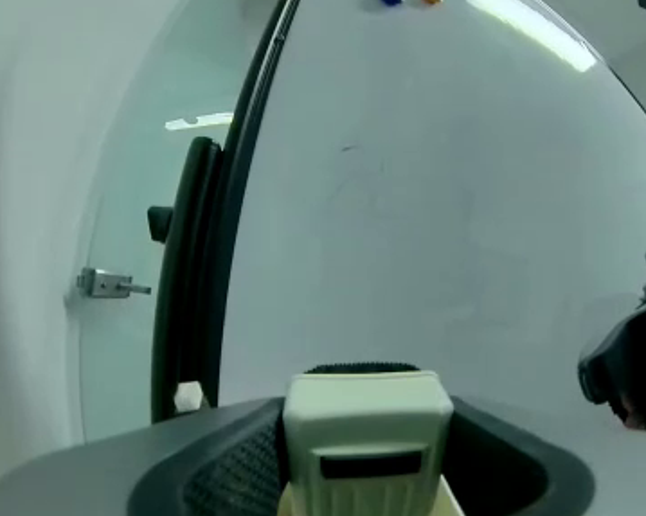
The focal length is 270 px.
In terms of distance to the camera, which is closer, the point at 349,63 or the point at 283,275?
the point at 283,275

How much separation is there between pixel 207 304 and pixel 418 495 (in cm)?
14.4

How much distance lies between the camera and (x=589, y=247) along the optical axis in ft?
0.814

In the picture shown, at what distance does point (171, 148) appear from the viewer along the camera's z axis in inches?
36.46

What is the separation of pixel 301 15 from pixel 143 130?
0.827 metres

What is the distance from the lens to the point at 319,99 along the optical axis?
0.640 ft

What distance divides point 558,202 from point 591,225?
8.3 cm

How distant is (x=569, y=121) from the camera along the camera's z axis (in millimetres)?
275

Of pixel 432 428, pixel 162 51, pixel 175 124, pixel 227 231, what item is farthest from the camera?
pixel 175 124

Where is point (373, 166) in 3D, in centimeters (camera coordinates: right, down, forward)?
(3.7, -6.9, 19.6)

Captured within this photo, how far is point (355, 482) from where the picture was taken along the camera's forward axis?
2.80 inches

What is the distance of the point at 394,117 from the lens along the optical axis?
20.6 cm

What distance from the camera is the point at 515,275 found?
21.2 cm

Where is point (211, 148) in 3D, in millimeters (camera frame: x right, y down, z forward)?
(-73, -70, 165)

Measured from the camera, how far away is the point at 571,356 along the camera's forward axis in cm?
22.0

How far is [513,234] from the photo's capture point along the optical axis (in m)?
0.218

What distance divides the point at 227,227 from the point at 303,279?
0.058m

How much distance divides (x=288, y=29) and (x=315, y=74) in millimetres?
55

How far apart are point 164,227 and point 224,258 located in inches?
1.68

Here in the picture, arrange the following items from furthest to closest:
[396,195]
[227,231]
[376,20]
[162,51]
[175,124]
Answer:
1. [175,124]
2. [162,51]
3. [376,20]
4. [396,195]
5. [227,231]

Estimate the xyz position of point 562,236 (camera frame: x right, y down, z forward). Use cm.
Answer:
(26.6, -2.6, 23.6)

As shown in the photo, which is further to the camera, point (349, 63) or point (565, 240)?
point (565, 240)

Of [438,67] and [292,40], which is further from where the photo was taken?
[438,67]
